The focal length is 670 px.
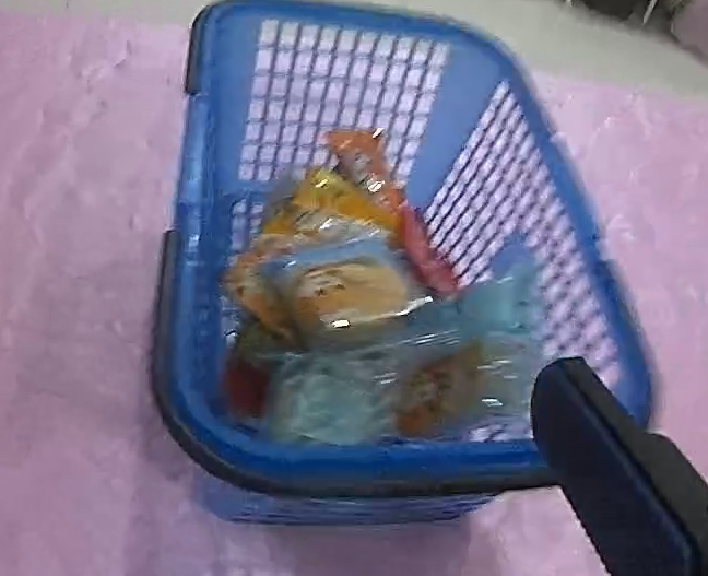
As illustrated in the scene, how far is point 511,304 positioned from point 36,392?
0.753 feet

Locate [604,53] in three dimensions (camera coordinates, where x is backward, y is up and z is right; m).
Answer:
(-1.604, 0.581, 0.680)

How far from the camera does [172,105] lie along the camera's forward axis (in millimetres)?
455

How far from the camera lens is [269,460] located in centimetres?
18.9

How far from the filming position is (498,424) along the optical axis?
0.28 meters

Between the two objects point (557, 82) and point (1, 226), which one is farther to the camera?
point (557, 82)

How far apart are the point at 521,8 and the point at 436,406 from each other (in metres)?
1.59

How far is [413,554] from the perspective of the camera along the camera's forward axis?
0.31 meters

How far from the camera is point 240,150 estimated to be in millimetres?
394

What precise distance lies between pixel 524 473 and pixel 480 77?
23.6 cm

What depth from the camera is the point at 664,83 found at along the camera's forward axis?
159.7 centimetres

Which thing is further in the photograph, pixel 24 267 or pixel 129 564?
pixel 24 267

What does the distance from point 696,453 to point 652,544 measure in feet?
1.19

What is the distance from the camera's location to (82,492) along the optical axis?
0.28 meters

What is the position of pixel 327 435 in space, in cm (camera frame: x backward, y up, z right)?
(-28.6, -6.4, -1.0)

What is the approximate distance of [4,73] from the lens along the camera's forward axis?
0.43m

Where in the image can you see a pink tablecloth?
[15,195]

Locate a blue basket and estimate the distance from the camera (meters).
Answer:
(223, 42), 0.331 meters

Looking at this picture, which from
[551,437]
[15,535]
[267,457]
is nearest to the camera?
[551,437]
